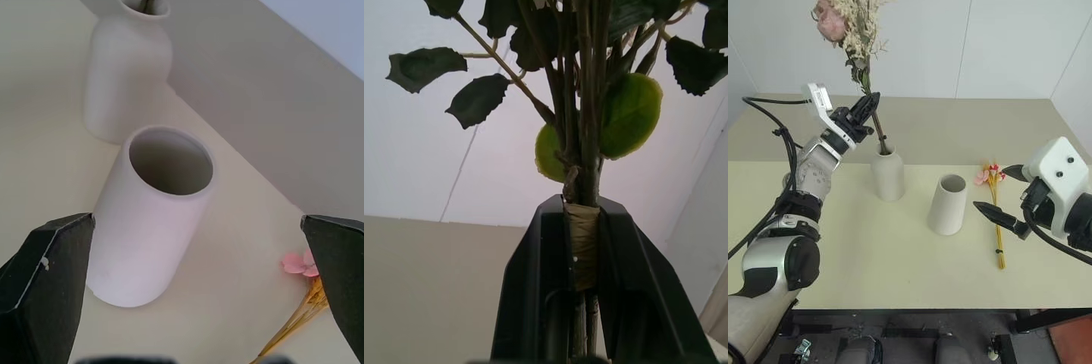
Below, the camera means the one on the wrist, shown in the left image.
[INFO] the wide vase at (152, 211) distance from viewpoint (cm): 19.3
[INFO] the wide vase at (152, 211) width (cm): 6.6
